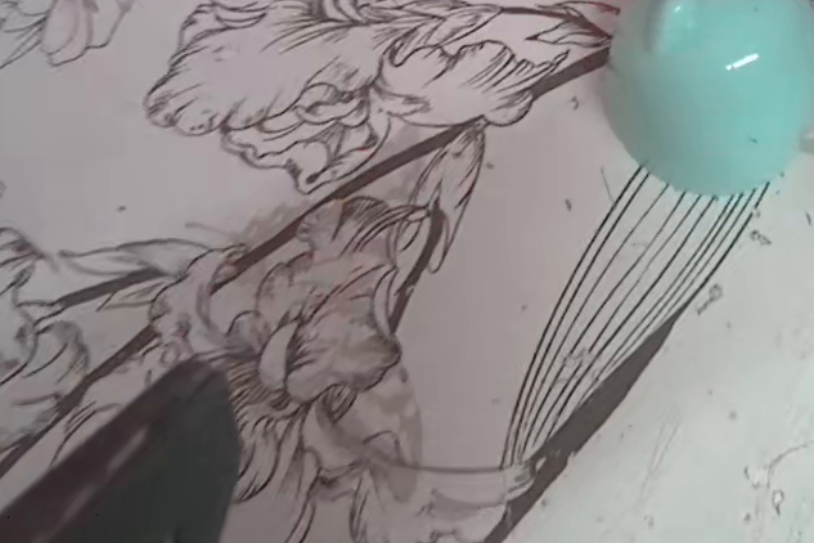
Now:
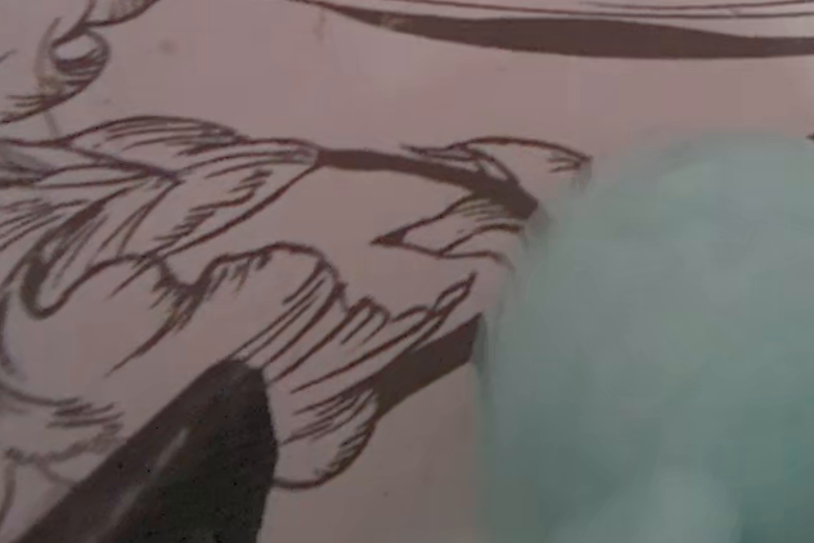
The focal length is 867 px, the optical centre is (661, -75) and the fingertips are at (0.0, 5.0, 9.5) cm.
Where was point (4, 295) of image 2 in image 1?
[382, 59]
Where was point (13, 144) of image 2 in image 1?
[381, 9]
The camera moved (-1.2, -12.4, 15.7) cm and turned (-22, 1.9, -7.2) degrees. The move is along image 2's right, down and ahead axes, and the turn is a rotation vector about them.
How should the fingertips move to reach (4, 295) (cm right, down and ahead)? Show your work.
Match in image 1: (382, 59)
Lens distortion: small
With the camera's turn undone = (382, 59) rotated by (22, -1.9, 7.2) degrees = (349, -318)
Parallax in y = -318 - 295 = -613 px
Pixels from centre = -318 - (-75) = -243 px
Depth = (focal length · move down - pixels from centre · move ahead) / parallax = (867 · (-12.4) - (-243) · 15.7) / (-613) = (-10750.8 - (-3815.1)) / (-613) = -6935.7 / (-613) = 11.3 cm
Right of the camera ≈ -8.5 cm
Down from the camera ≈ 4.6 cm
Offset = (right, down, depth) - fingertips = (-8.5, 4.6, 11.3) - (0.0, 5.0, 9.5) = (-8.5, -0.4, 1.8) cm
If I closed now, would that point be between the fingertips? no
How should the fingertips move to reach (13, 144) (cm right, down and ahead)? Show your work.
Match in image 1: (381, 9)
Lens distortion: small
With the camera's turn undone = (381, 9) rotated by (22, -1.9, 7.2) degrees = (348, -372)
Parallax in y = -372 - 144 = -516 px
Pixels from centre = -372 - (-75) = -297 px
Depth = (focal length · move down - pixels from centre · move ahead) / parallax = (867 · (-12.4) - (-297) · 15.7) / (-516) = (-10750.8 - (-4662.9)) / (-516) = -6087.9 / (-516) = 11.8 cm
Right of the camera ≈ -8.8 cm
Down from the camera ≈ 2.8 cm
Offset = (right, down, depth) - fingertips = (-8.8, 2.8, 11.8) - (0.0, 5.0, 9.5) = (-8.8, -2.2, 2.3) cm
If I closed now, would that point be between the fingertips? no
